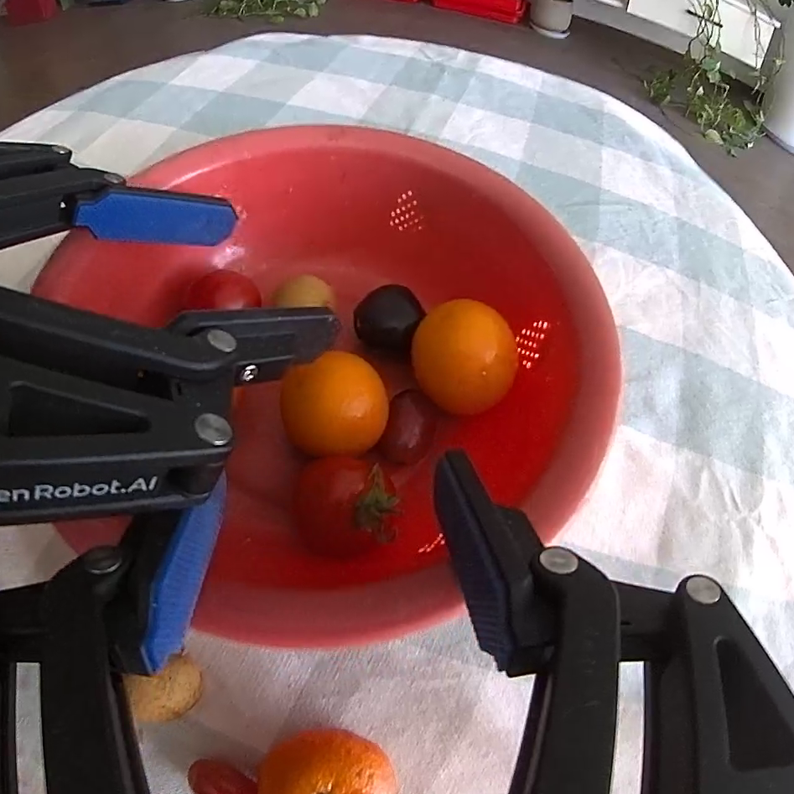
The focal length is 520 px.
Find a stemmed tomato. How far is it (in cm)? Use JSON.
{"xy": [343, 505], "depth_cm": 14.3}
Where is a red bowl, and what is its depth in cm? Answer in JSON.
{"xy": [577, 271], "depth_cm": 16.0}
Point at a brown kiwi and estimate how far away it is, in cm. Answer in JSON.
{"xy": [302, 291], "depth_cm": 19.4}
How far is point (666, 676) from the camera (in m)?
0.054
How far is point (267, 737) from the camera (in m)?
0.125
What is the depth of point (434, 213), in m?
0.208
